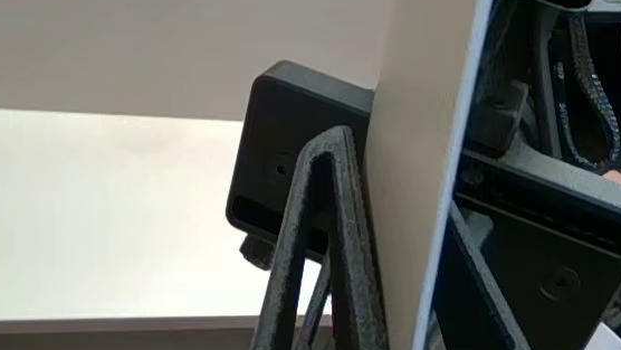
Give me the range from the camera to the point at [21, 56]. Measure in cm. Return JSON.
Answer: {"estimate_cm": 91.0}
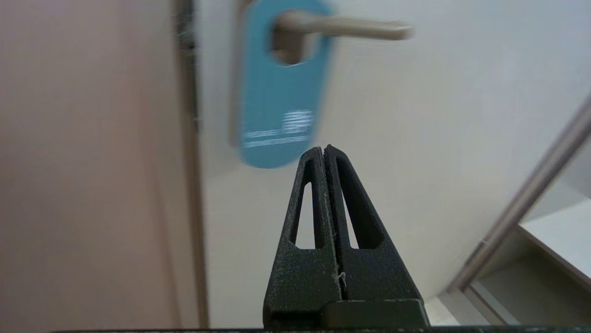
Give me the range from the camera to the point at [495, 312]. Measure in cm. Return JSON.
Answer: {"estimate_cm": 102.8}
